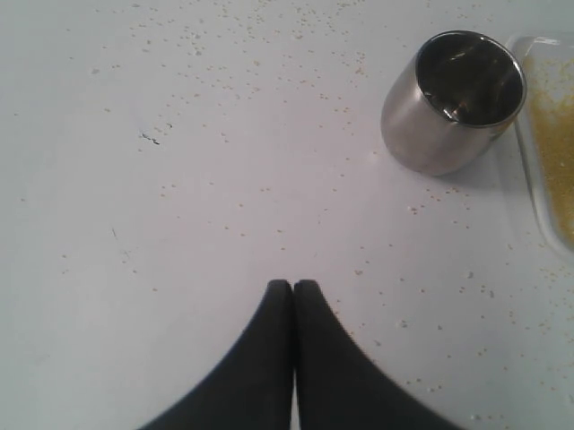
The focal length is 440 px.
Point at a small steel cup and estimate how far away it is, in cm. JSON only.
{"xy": [459, 93], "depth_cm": 29.5}
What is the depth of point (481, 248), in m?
0.29
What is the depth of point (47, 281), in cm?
25.9
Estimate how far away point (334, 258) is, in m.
0.28
